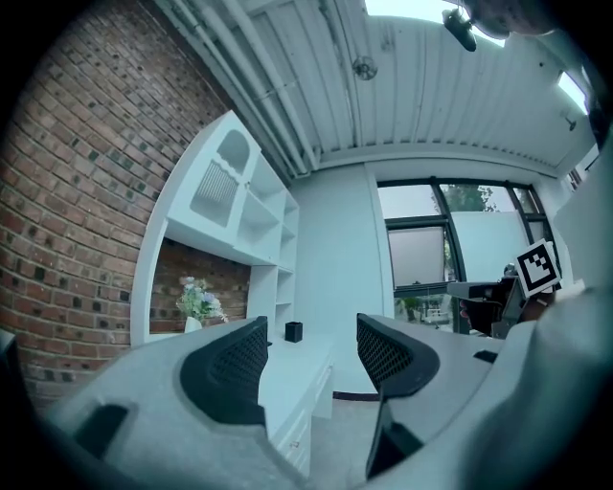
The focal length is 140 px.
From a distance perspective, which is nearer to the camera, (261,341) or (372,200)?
(261,341)

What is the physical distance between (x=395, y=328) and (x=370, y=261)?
1374 mm

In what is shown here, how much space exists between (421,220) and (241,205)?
1.918m

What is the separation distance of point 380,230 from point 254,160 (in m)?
1.281

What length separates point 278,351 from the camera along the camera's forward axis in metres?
0.652

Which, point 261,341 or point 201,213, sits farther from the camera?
point 201,213

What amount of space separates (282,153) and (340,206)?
89.8 cm

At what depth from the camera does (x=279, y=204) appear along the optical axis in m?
1.107

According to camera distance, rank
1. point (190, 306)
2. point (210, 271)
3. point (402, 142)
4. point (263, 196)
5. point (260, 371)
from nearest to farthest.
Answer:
point (260, 371), point (190, 306), point (210, 271), point (263, 196), point (402, 142)

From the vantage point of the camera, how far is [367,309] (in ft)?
3.896

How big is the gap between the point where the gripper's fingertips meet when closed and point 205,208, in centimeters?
56.7

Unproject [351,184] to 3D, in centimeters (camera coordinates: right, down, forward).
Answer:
(52.5, -76.2, 168.1)

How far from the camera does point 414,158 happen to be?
151.8 centimetres

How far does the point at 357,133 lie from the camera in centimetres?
150.2

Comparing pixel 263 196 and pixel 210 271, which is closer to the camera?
pixel 210 271

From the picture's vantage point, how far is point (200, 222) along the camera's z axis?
0.437 m

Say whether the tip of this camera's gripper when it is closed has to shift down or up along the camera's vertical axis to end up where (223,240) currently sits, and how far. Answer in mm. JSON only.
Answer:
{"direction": "up", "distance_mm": 73}

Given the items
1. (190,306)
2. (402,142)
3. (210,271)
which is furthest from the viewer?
(402,142)

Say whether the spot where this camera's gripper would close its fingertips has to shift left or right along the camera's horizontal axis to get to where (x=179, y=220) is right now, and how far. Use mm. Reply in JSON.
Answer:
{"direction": "left", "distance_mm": 415}

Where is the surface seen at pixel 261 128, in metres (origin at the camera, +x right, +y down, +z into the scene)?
(-0.493, -1.188, 1.195)

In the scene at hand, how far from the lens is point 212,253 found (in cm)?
71.0

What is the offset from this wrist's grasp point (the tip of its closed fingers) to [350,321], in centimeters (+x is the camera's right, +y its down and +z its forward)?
(35.6, 62.9, 108.4)

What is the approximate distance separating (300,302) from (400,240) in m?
1.394

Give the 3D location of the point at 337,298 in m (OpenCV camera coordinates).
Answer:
(0.261, 0.492, 1.293)

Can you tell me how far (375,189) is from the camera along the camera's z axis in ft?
5.130

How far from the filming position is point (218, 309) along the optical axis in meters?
0.449

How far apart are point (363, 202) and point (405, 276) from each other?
0.988 metres
